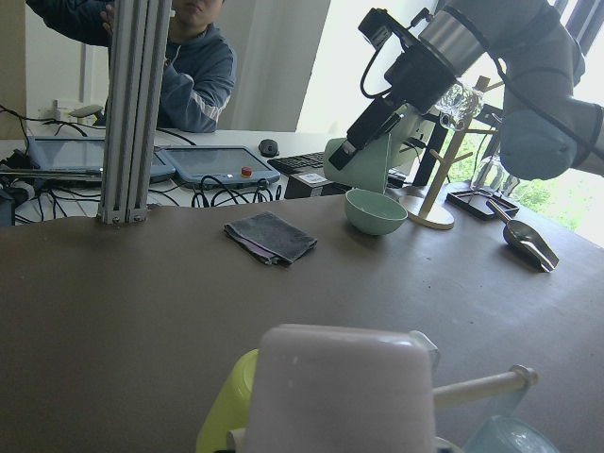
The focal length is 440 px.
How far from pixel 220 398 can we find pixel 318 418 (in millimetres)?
201

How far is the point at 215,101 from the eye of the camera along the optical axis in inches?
56.21

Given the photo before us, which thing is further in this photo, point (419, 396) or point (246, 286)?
point (246, 286)

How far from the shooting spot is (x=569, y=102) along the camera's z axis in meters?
0.530

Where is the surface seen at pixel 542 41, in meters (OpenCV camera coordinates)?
(0.301, -0.236, 0.549)

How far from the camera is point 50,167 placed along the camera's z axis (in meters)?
0.945

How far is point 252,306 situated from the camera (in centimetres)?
60.0

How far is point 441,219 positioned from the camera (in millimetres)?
1052

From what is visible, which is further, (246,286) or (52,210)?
(52,210)

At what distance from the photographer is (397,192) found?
118.1 centimetres

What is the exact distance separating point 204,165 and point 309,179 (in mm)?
284

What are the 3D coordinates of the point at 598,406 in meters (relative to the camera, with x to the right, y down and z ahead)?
(0.417, 0.250, 0.614)

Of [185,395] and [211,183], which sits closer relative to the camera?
[185,395]

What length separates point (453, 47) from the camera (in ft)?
1.692

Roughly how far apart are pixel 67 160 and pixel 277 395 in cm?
104.0

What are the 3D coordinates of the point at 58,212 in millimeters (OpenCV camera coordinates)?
(-477, -32, 855)

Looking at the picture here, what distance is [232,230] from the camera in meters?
0.747

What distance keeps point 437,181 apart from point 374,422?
0.999 m

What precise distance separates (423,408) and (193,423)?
365 mm

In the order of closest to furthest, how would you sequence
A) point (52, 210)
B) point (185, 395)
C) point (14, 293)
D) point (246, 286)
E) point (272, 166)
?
point (185, 395), point (14, 293), point (246, 286), point (52, 210), point (272, 166)

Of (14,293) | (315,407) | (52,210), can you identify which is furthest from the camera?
(52,210)

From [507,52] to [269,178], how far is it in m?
0.743

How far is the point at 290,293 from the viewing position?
64.9cm
